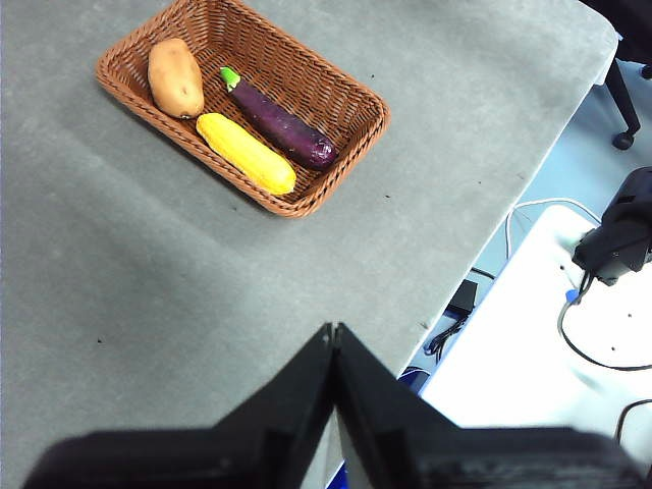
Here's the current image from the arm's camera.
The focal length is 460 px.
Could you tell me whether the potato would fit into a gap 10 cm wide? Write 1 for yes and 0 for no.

1

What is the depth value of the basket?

58.4 cm

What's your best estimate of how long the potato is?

9.1 cm

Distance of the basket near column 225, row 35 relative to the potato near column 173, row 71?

11.7 cm

